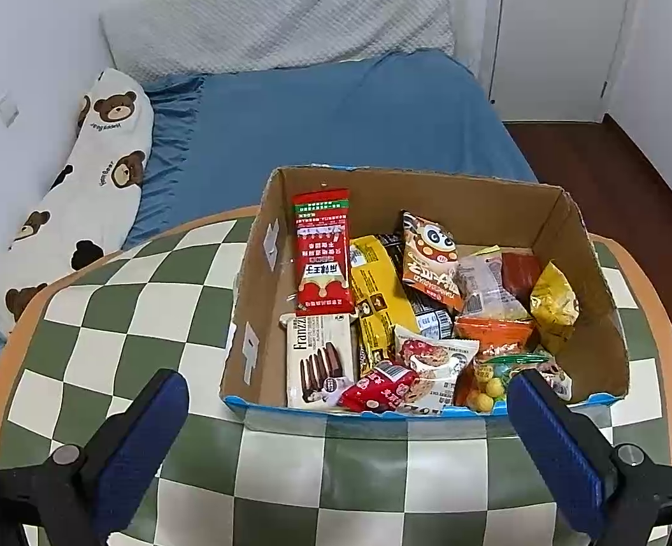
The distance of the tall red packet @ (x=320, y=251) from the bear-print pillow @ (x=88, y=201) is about 93.8 cm.
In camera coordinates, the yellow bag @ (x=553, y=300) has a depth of 35.3 cm.
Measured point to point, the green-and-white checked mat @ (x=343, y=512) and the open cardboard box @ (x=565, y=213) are 38.6 cm apart.
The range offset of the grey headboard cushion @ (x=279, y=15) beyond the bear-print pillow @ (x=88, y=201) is 31.9 cm.
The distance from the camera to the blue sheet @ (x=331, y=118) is 119.0 cm.
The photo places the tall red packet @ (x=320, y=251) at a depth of 40.3 cm.
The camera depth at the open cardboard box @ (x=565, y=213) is 38.1 cm.
